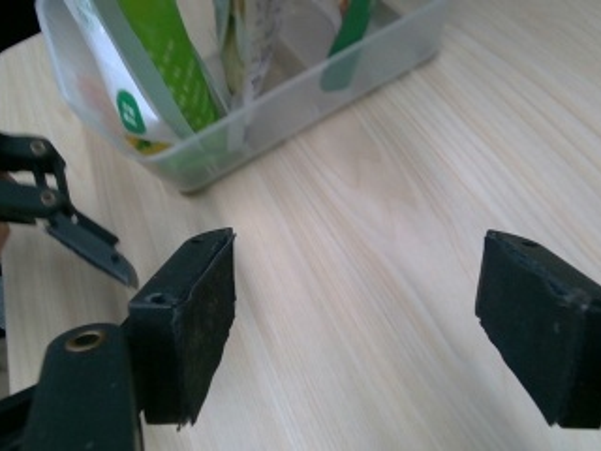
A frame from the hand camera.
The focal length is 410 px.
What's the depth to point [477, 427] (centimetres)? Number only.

17.8

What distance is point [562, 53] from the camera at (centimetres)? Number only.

26.1

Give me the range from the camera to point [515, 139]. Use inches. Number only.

9.4

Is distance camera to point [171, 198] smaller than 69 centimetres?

Yep

